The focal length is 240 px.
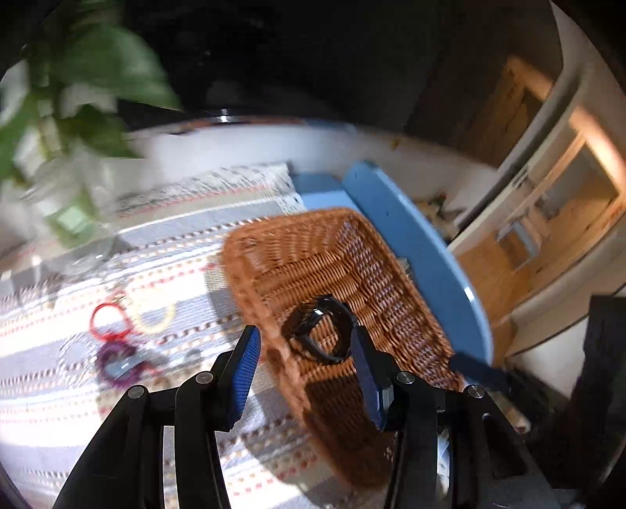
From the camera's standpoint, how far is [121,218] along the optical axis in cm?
26.3

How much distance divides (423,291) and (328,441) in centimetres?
28.2

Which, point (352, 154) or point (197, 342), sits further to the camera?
point (352, 154)

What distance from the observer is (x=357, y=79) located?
18.8cm

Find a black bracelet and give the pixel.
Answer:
[323, 333]

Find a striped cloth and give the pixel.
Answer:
(59,392)

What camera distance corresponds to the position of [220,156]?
0.314 m

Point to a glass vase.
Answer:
(74,219)

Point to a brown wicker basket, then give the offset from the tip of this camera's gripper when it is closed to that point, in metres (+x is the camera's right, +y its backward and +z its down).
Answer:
(313, 251), offset (0.008, -0.190, -0.056)

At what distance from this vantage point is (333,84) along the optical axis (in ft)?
0.607

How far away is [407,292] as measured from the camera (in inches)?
10.78

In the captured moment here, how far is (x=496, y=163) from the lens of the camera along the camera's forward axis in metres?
0.538

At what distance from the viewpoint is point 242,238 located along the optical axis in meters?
0.234

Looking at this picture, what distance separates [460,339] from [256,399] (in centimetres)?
30.5

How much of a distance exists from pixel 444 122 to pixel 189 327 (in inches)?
18.31

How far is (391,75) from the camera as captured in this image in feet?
0.635

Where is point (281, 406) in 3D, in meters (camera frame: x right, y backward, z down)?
(-0.027, -0.218, 0.144)

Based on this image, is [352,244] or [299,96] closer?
[299,96]

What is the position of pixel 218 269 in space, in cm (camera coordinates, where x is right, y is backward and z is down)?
(-10.9, -27.8, 0.3)

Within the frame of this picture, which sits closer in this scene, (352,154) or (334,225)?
(334,225)

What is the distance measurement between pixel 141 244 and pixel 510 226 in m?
3.138
